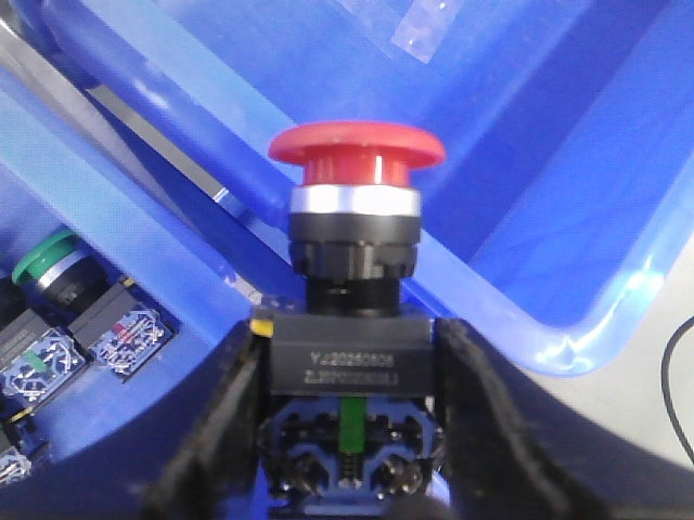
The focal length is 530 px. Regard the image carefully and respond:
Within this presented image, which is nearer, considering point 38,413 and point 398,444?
point 398,444

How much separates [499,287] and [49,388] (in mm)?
224

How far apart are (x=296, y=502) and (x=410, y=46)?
334 millimetres

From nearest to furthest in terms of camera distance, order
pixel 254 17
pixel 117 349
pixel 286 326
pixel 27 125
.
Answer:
pixel 286 326
pixel 27 125
pixel 117 349
pixel 254 17

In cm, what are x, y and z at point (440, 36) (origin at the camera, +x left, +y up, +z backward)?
(-6.6, 14.3, -38.1)

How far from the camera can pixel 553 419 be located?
0.074 meters

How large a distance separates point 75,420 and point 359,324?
0.248 meters

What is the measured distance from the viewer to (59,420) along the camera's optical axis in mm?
282

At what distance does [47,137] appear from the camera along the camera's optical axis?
0.152 metres

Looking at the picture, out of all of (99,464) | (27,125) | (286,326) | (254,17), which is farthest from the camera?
(254,17)

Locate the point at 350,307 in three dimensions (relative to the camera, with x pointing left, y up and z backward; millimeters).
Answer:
(-1, -13, -103)

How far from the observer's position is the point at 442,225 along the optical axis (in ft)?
1.143

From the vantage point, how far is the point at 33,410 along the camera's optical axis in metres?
0.265

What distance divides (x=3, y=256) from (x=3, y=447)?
3.86 inches

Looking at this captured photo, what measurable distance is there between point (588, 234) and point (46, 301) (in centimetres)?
25.9

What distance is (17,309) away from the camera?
26.4cm

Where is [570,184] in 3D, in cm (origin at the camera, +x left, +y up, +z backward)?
(-12.3, 2.9, -29.5)

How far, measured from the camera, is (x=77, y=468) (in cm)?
6.2

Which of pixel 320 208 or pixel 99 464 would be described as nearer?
pixel 99 464

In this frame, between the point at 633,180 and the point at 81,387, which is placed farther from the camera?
the point at 81,387

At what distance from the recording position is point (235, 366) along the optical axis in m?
0.091

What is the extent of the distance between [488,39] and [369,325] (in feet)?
1.125

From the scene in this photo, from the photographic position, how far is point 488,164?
1.193ft
